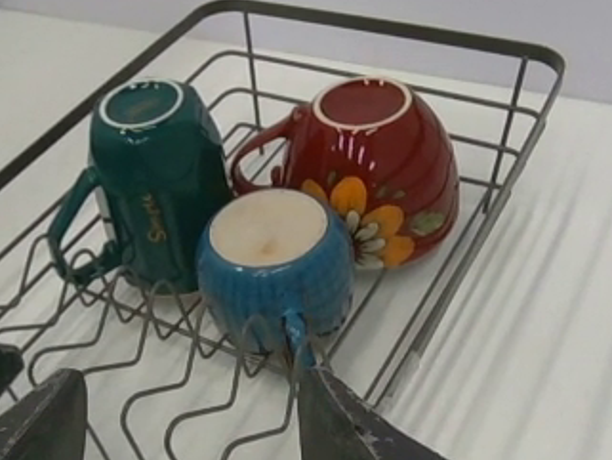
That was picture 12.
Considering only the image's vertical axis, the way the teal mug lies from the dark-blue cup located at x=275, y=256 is up.
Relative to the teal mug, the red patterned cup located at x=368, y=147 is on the right in the image.
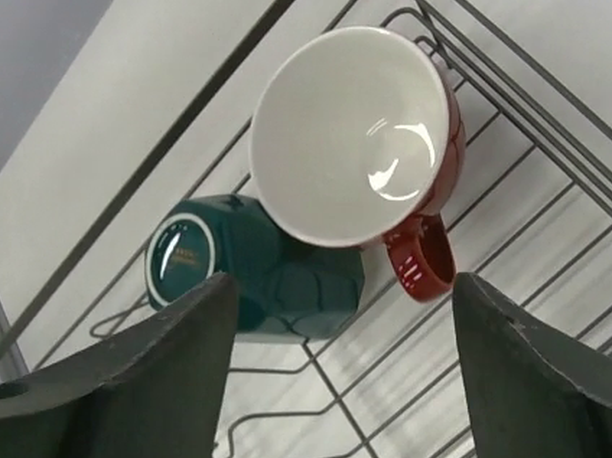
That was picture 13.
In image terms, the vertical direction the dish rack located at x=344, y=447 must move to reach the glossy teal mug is up.
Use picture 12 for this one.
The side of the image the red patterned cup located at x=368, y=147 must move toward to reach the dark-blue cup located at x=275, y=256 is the left.
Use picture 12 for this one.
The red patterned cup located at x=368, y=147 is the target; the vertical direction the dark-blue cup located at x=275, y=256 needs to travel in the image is up.
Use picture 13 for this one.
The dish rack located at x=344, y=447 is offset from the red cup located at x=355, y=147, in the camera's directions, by 1 centimetre to the left, 19 centimetres down and 2 centimetres forward.
